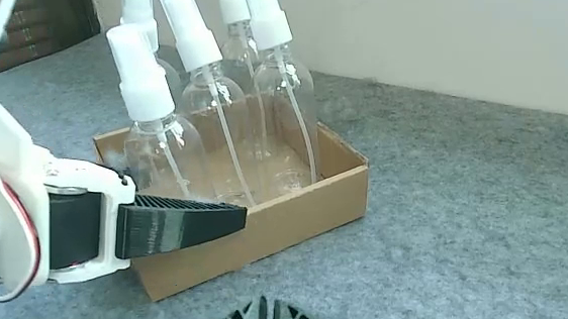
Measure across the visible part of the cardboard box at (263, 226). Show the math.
Physical span ≈ 14.9 cm
Endpoints: (168, 296), (361, 155)
Span in pixels = √((361 - 168)² + (296 - 155)²) = 239 px
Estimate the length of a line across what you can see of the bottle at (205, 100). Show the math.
Physical span ≈ 3.7 cm
Endpoints: (182, 110), (239, 87)
Span in pixels = √((239 - 182)² + (110 - 87)²) = 61 px
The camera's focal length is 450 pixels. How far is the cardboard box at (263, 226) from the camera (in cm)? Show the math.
Distance from the camera = focal length · physical span / span in pixels = 450 · 14.9 / 239 = 28.1 cm
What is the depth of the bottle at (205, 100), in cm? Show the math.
Distance from the camera = focal length · physical span / span in pixels = 450 · 3.7 / 61 = 27.3 cm
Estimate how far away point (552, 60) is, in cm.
38.1
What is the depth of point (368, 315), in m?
0.250
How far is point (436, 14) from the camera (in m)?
0.412
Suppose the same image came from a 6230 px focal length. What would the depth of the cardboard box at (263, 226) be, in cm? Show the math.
Distance from the camera = focal length · physical span / span in pixels = 6230 · 14.9 / 239 = 388.4 cm
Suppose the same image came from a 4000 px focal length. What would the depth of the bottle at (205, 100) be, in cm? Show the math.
Distance from the camera = focal length · physical span / span in pixels = 4000 · 3.7 / 61 = 242.6 cm
